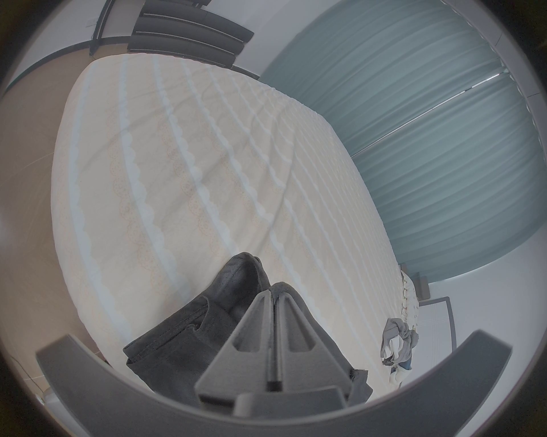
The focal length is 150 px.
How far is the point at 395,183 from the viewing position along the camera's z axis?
1176mm

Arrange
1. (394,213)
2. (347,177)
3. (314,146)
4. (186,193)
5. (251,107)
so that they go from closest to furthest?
(186,193)
(251,107)
(314,146)
(347,177)
(394,213)

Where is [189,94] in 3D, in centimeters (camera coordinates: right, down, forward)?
(-17.5, -26.0, 22.5)

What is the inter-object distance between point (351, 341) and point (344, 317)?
8.1 cm

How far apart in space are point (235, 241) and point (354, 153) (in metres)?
1.593

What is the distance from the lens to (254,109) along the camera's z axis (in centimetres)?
36.0

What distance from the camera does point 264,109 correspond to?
0.395 metres

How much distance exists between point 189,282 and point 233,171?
0.586ft

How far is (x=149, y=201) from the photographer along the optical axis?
0.139 m

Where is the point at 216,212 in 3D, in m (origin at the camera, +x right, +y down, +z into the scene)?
(-0.076, -0.008, 0.193)

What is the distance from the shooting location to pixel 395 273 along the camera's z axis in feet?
2.828

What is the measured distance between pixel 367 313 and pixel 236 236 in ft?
1.610

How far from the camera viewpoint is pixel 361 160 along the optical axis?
1.305 meters

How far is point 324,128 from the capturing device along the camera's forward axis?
82.6cm

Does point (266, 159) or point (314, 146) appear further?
point (314, 146)

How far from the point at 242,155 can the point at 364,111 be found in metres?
1.560

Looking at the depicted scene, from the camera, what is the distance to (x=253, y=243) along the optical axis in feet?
0.700

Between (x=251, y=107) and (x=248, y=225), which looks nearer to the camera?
(x=248, y=225)

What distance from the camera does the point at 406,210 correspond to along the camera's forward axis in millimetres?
1178

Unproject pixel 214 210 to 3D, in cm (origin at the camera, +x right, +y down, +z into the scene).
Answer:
(-7.9, -1.2, 19.3)

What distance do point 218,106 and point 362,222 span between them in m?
0.675

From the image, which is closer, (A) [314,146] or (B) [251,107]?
(B) [251,107]

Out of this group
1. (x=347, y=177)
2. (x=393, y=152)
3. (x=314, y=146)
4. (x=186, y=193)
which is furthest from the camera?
(x=393, y=152)
